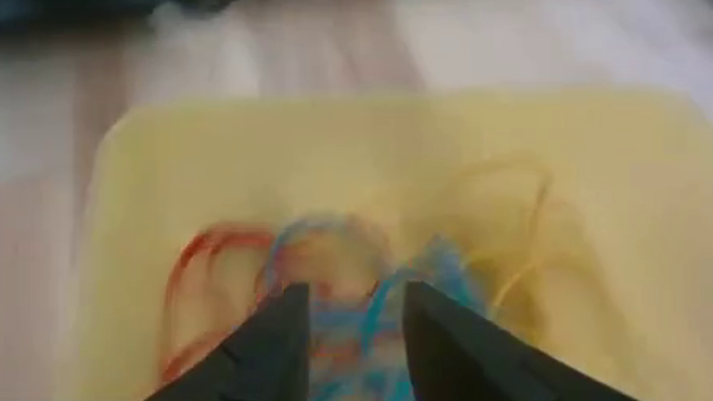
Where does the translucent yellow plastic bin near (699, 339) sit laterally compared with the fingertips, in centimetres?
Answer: I'd say 13.5 centimetres right.
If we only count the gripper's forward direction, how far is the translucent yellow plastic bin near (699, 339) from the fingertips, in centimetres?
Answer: Approx. 6.7 centimetres.
